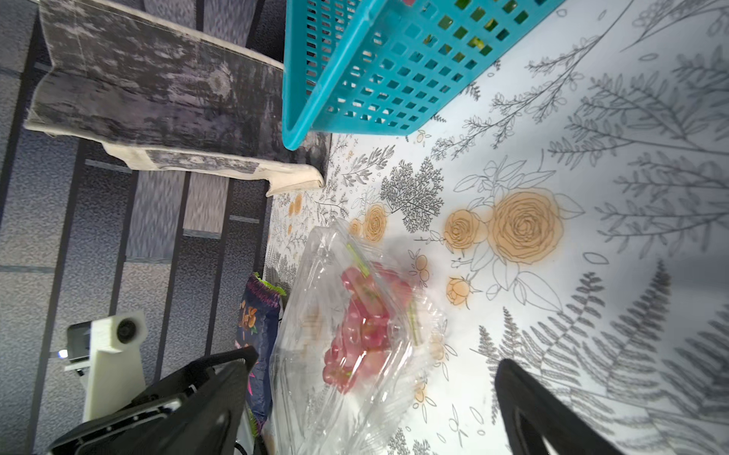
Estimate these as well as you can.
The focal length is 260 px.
Question: If the hand keeps moving straight where it points, how far until the fingertips are level with the teal basket at [381, 60]?
Answer: 106 millimeters.

Question: Where does the teal basket at [381, 60] sit laterally compared with the fingertips?
Answer: Right by 6 millimeters.

Question: How far should the fingers shift up or down, in the wrist frame, to be in line with the teal basket at [381, 60]?
Answer: Up by 103 millimeters.

